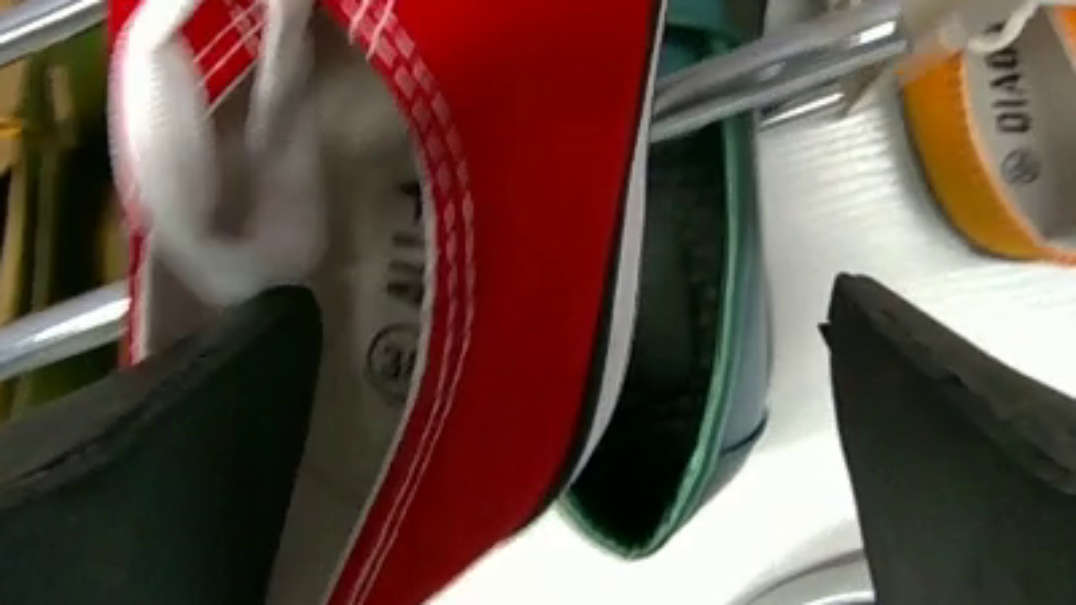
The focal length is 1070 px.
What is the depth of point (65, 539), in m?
0.081
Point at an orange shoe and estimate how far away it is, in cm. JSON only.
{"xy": [1018, 122], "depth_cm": 33.6}
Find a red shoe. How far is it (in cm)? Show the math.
Pixel: (420, 127)
Opposite edges: (114, 95), (640, 175)
Apparent size = √((640 − 114)² + (175 − 95)²) = 532 px
Actual size ≈ 6.5 cm
Distance from the camera = focal length × actual size ÷ apparent size = 1070 × 6.5 ÷ 532 = 13.1 cm
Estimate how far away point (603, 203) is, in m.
0.134
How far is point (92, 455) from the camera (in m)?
0.087
